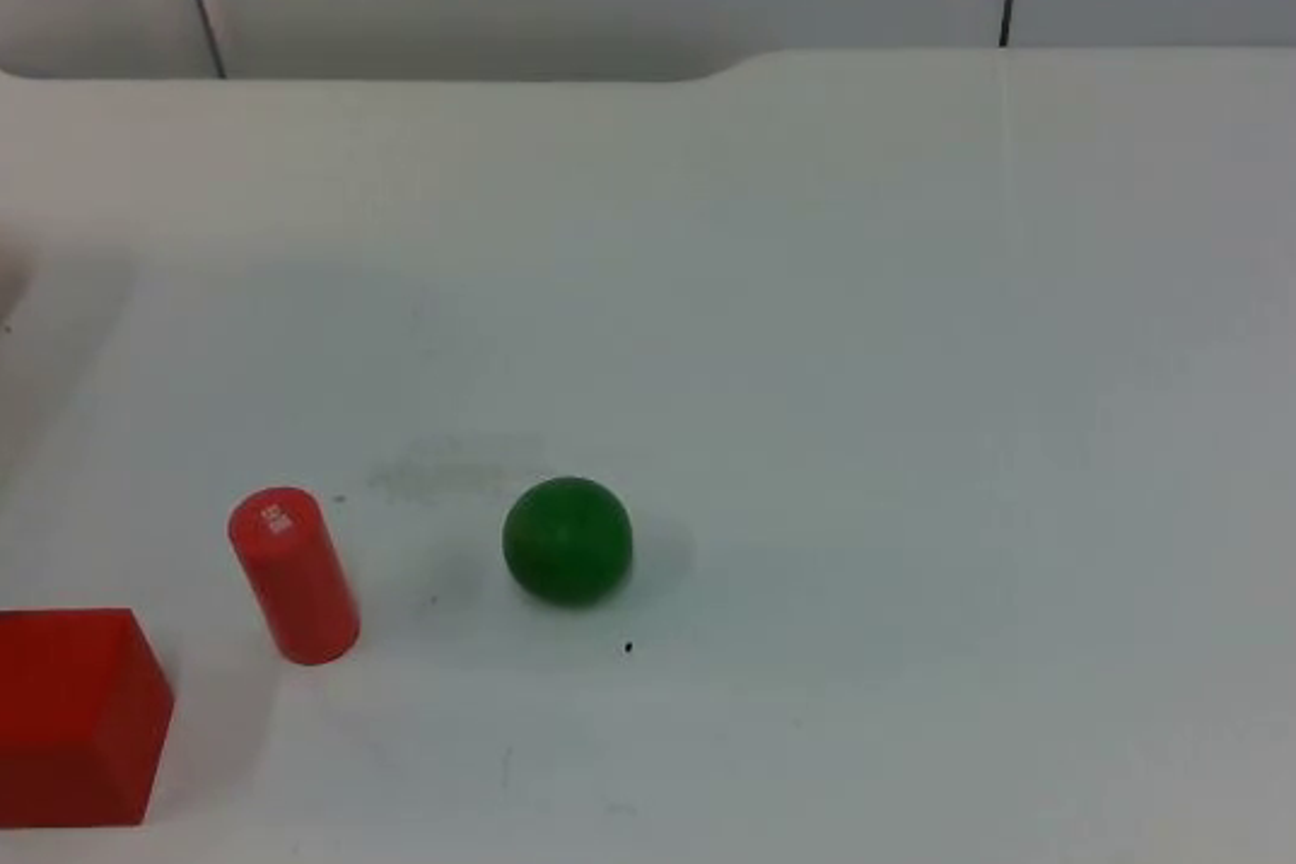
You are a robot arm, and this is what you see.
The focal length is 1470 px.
<question>Before the grasp: does the cylinder at (281, 541) fit within a 1 centimeter grip aperture?</question>
<answer>Nope.</answer>
<question>Quick check: width of the green ball at (565, 529)?</question>
<answer>4 centimeters.</answer>
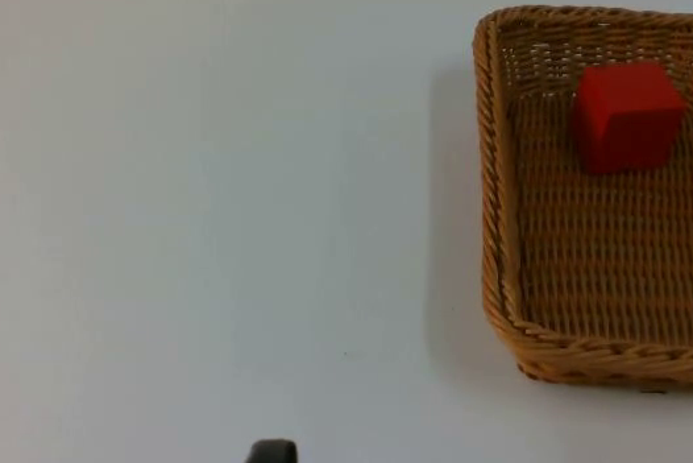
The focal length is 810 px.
<question>Before the grasp: does the red block at (629, 108) fit within a 10 centimeters grip aperture?</question>
<answer>Yep.</answer>
